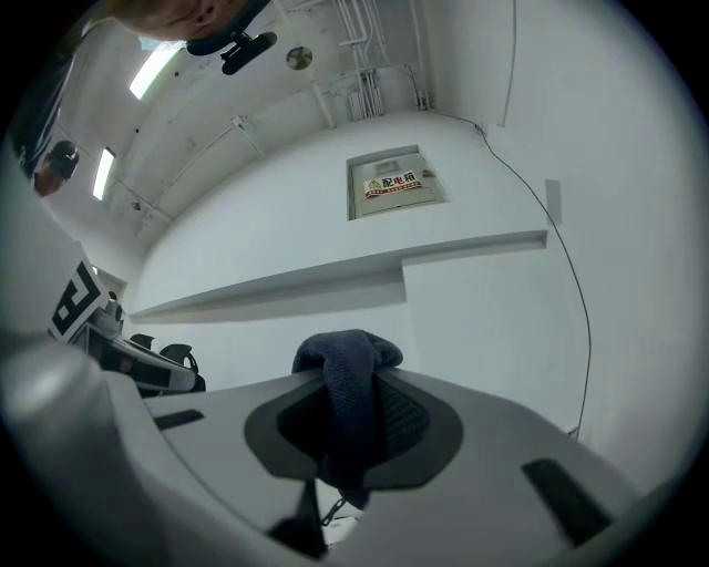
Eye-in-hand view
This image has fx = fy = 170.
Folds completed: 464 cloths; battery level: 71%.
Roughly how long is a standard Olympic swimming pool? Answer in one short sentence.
An Olympic swimming pool is 50 metres long.
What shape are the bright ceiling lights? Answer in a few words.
Long, thin rectangles
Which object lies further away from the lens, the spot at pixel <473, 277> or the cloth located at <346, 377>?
The spot at pixel <473, 277>.
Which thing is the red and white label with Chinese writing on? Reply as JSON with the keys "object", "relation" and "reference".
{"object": "red and white label", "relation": "on", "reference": "panel set in the white wall"}
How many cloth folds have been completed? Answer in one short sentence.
464 cloths have been folded.
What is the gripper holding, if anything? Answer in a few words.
A dark blue cloth
